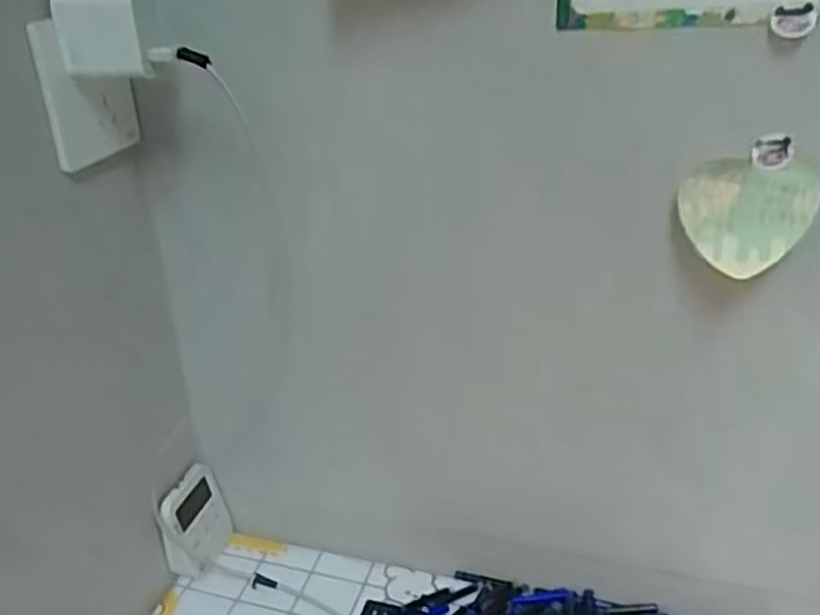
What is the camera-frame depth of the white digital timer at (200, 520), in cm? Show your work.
Opposite edges: (184, 474), (209, 570)
Actual size parallel to the image plane ≈ 8.6 cm
Size in pixels = √((209 − 184)² + (570 − 474)²) = 99 px
Focal length ≈ 790 px
Depth = focal length × actual size / size in pixels = 790 × 8.6 / 99 = 68.6 cm
